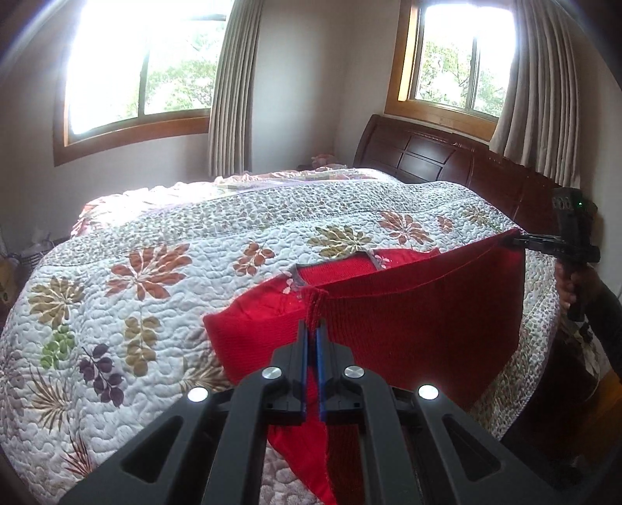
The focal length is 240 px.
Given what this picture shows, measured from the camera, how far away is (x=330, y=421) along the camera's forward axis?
6.7 cm

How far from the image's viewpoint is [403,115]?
1.494 m

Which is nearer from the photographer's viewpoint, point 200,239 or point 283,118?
point 200,239

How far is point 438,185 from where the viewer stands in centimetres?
86.2

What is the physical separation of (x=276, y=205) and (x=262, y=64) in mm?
1698

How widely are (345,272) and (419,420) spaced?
364 millimetres

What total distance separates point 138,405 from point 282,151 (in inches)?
84.46

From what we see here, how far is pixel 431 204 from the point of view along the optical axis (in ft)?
2.450

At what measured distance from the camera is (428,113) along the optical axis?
131.7cm

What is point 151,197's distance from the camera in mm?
1069

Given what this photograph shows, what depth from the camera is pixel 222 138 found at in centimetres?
155.8

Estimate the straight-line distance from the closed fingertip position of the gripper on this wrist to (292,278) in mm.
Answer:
259

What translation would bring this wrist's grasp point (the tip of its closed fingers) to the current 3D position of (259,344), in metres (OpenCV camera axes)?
(-0.062, 0.063, 0.143)

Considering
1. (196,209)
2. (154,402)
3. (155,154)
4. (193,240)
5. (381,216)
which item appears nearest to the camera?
(154,402)

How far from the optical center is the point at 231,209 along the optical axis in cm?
52.6

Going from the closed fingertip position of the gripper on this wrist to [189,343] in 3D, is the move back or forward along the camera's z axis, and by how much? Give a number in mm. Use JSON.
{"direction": "forward", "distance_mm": 134}

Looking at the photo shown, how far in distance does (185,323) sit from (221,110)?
69.08 inches

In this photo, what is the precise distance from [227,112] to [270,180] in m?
0.745

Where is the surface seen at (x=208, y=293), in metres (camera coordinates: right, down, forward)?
(-0.162, 0.046, 0.348)

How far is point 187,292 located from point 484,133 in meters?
1.664

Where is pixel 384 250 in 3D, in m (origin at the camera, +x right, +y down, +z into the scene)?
(0.153, -0.030, 0.483)

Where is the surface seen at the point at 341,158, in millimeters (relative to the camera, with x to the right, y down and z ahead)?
(306, -1053, 2197)

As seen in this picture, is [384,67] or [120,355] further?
[384,67]

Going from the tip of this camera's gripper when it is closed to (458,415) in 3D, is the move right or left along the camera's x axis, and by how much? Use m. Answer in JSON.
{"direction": "right", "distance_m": 0.045}

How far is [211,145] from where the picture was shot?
1.544 m

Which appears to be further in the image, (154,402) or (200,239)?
(200,239)

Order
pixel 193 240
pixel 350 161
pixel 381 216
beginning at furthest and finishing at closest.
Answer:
pixel 350 161, pixel 381 216, pixel 193 240
